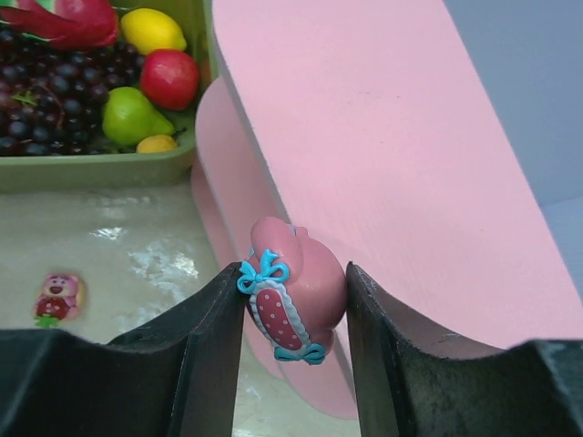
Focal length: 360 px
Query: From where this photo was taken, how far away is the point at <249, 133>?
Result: 204 millimeters
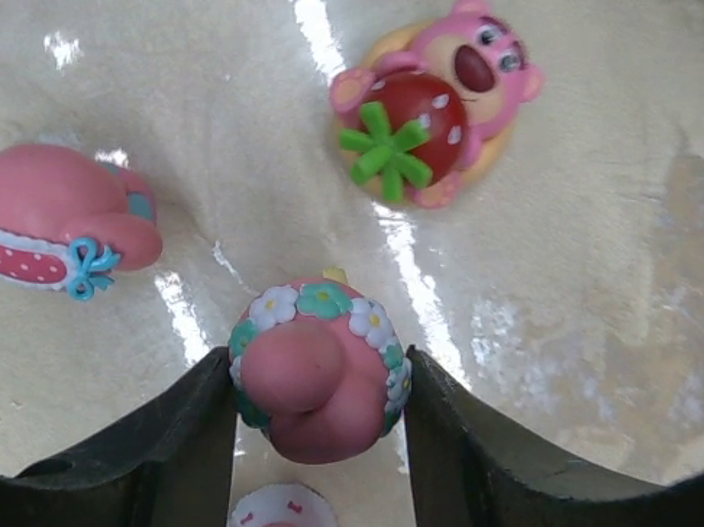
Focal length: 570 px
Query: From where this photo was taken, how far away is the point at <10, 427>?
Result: 190 millimeters
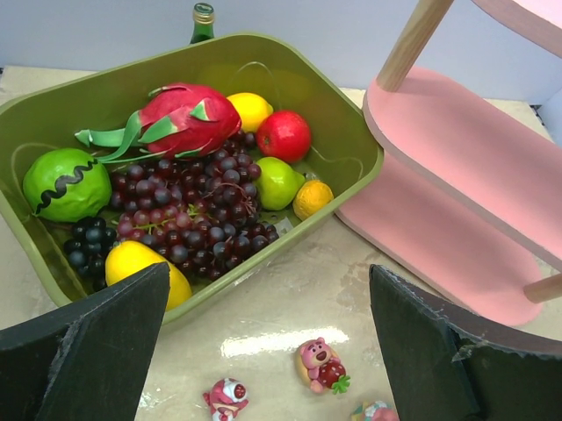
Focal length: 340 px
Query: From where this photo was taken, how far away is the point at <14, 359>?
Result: 63 millimeters
